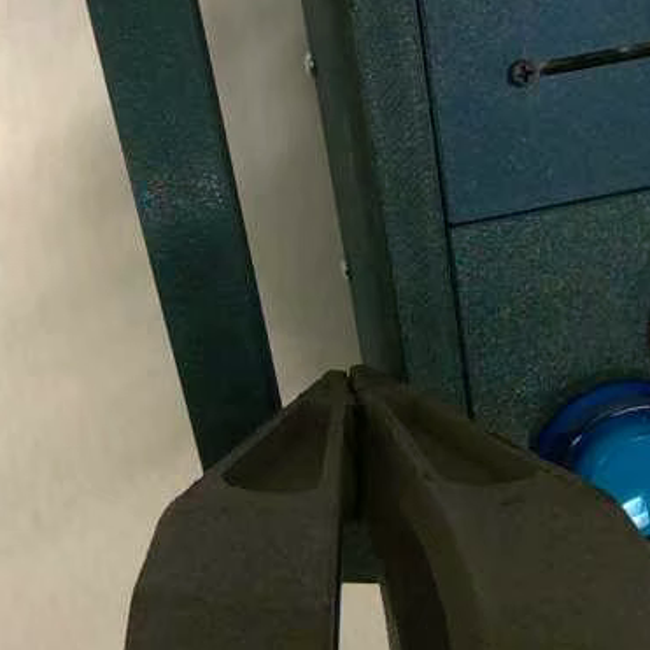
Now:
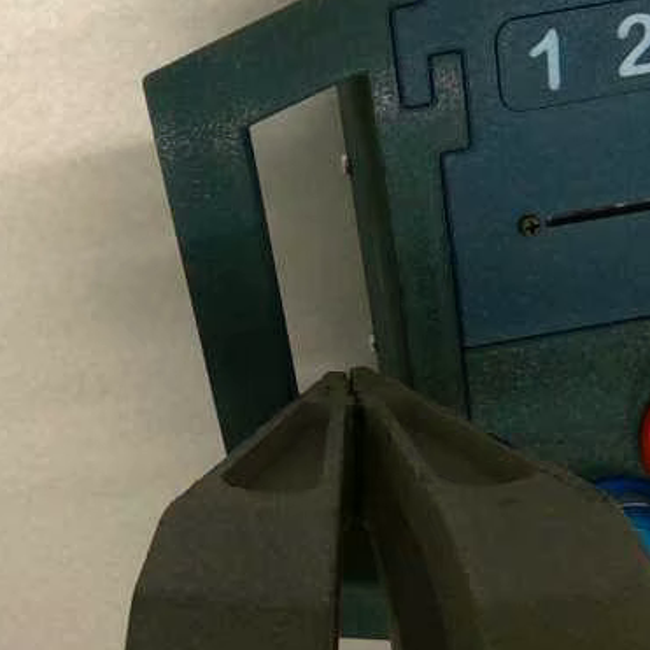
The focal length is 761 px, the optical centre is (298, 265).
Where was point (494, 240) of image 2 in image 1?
moved
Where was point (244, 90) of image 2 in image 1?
moved
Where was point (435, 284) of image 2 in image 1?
moved
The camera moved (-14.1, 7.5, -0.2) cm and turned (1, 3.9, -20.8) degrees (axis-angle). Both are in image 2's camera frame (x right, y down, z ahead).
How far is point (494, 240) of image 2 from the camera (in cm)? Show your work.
In image 1: it moved, so can't triangulate
Depth by eye ~ 13.4 cm
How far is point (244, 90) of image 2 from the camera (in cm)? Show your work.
In image 1: it moved, so can't triangulate
Depth by eye ~ 12.3 cm
